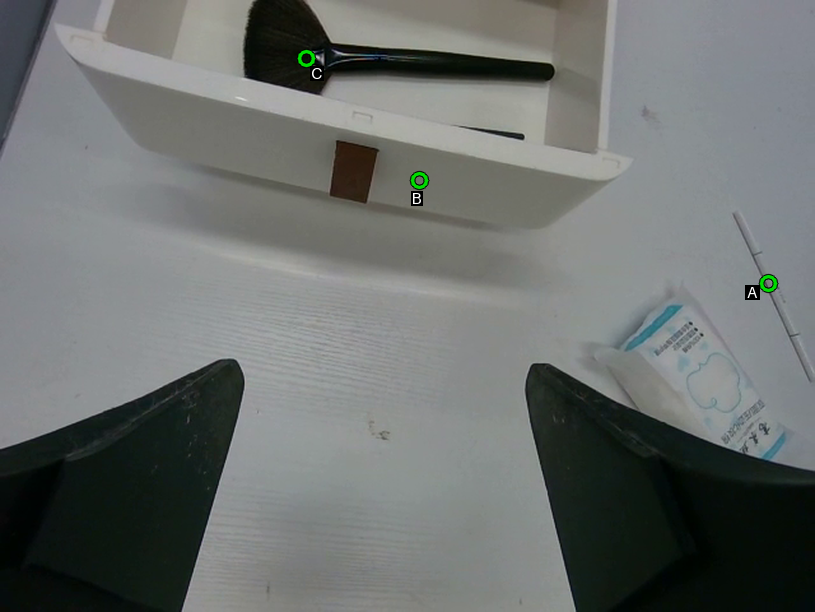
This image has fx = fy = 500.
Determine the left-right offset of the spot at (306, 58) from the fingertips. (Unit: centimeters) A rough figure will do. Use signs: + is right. -5
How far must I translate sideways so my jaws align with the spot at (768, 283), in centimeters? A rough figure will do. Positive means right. 31
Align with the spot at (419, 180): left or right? right
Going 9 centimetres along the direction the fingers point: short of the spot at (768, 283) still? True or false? True.
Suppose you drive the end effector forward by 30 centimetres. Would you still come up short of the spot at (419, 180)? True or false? False.
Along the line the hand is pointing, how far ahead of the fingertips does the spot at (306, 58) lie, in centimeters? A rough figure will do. 21
